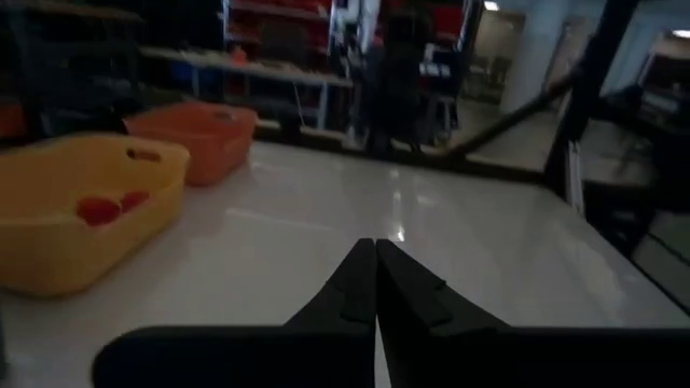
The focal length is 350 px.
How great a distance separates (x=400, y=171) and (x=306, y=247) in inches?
13.59

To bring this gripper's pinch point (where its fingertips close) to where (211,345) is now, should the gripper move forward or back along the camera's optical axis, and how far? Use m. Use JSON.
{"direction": "back", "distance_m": 0.075}

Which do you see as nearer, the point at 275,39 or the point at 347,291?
the point at 347,291

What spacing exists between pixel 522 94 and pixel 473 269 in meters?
4.165

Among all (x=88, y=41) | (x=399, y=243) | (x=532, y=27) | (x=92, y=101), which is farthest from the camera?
(x=532, y=27)

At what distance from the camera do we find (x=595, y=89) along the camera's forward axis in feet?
2.098

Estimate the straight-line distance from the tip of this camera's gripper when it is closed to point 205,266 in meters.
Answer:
0.306

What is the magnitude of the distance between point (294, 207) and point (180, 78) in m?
3.690

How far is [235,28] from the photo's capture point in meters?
3.565

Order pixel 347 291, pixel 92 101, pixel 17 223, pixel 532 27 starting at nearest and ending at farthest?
pixel 347 291, pixel 17 223, pixel 92 101, pixel 532 27

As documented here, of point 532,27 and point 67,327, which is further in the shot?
point 532,27

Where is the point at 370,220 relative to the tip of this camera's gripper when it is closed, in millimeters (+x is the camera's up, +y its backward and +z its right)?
(-14, -392, 23)

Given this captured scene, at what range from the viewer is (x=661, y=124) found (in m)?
0.685

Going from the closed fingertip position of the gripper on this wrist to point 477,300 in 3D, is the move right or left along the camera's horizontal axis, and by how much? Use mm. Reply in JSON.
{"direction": "right", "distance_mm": 128}

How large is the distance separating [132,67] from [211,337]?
404.2 centimetres

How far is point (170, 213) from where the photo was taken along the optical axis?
40.4 cm

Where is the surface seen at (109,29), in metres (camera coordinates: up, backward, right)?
(1.453, -2.988, -2.062)

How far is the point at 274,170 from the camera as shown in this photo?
0.628 meters

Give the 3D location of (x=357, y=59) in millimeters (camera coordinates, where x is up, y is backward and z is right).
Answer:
(220, -556, 16)

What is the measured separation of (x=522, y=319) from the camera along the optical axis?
0.351m

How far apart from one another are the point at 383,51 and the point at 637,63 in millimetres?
4302

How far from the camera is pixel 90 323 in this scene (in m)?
0.282

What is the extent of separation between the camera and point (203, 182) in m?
0.518

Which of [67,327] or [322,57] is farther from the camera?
[322,57]

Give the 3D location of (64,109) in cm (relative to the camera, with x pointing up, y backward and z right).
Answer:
(50.3, -197.3, -162.0)

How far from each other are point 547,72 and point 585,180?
12.464 ft

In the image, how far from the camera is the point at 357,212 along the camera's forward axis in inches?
20.38
